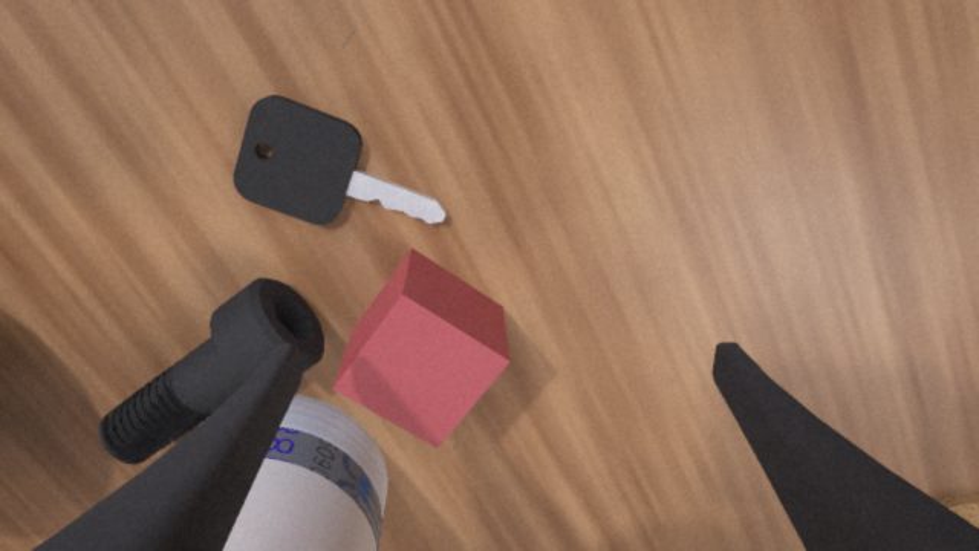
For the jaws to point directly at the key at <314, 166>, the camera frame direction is up.
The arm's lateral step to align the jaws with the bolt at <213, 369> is 6.8 cm left.
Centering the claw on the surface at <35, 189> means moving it 11.1 cm left and 2.1 cm up.
